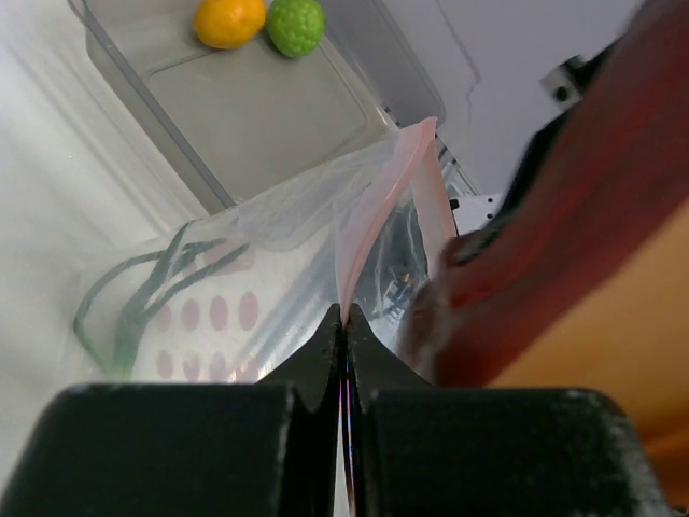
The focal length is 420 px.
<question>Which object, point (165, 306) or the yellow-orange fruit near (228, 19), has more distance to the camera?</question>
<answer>The yellow-orange fruit near (228, 19) lies farther out.</answer>
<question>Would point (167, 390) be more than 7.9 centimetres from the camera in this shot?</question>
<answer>no</answer>
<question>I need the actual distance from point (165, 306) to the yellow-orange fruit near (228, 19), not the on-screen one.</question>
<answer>Around 33.2 centimetres, point to point.</answer>
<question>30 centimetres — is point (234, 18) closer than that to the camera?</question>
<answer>no</answer>
